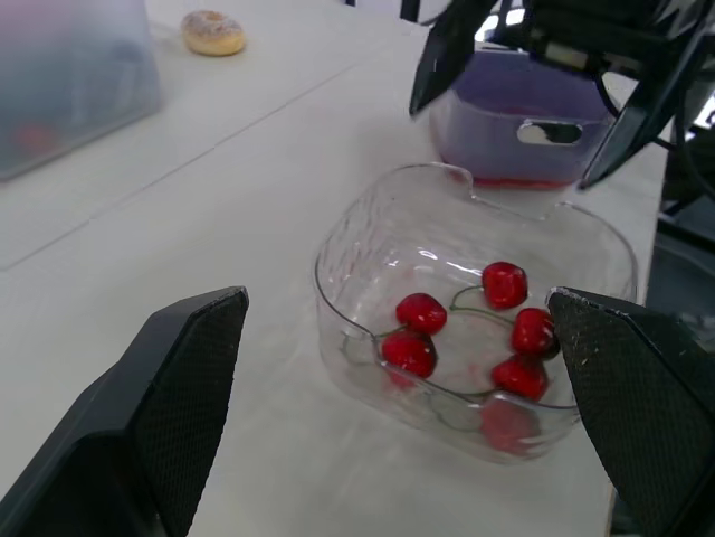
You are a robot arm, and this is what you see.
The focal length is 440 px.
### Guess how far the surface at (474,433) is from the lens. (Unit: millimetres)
236 mm.

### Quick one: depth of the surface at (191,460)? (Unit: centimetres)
6.9 cm.

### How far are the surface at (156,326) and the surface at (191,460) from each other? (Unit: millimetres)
22 mm.

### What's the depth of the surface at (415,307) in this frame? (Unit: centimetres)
28.1 cm.

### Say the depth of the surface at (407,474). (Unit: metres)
0.223 m.

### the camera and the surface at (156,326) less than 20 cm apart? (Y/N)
Y.

